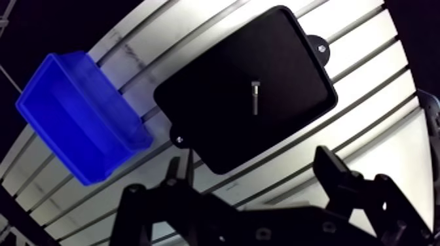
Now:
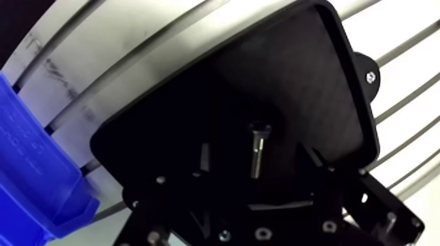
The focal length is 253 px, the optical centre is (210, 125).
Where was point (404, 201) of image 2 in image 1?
[376, 147]
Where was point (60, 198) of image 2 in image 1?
[130, 130]
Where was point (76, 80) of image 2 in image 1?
[145, 57]
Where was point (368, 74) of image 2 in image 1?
[320, 46]
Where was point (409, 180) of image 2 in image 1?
[377, 130]
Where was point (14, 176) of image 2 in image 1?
[103, 111]
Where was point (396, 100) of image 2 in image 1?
[348, 65]
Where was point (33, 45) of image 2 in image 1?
[115, 36]
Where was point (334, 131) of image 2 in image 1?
[303, 84]
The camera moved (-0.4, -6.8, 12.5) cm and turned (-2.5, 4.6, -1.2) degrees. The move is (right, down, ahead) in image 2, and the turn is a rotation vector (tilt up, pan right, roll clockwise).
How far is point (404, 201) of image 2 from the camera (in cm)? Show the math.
In image 1: (376, 147)
Lens distortion: too large to triangulate
Depth ≈ 22.7 cm
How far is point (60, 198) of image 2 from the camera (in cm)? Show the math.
In image 1: (130, 130)
Lens distortion: too large to triangulate
Depth ≈ 16.9 cm
